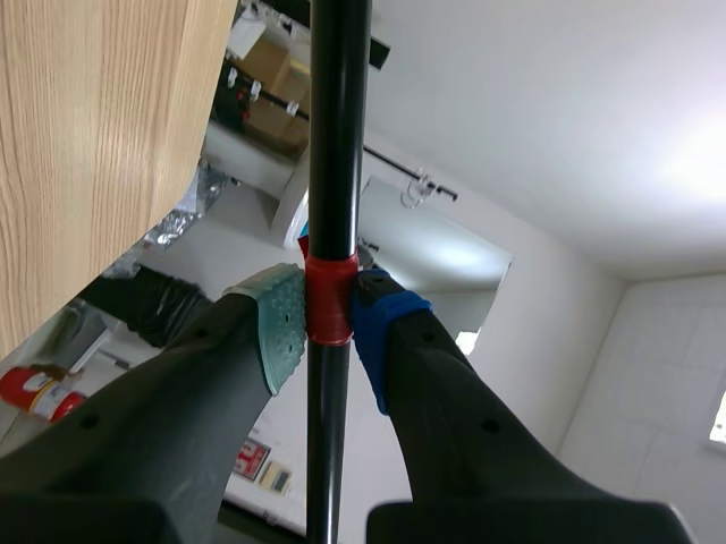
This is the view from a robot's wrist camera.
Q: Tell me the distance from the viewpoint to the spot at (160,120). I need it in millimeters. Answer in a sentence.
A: The spot at (160,120) sits 324 mm from the camera.
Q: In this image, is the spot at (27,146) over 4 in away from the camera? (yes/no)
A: yes
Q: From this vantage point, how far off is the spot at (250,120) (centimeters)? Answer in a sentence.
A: The range from the camera to the spot at (250,120) is 208.3 cm.
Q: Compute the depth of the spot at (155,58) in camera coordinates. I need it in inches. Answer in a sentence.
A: The distance from the camera to the spot at (155,58) is 10.9 in.
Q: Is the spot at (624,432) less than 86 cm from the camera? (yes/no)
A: no
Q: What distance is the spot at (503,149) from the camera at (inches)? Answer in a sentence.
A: In camera coordinates, the spot at (503,149) has a depth of 78.8 in.
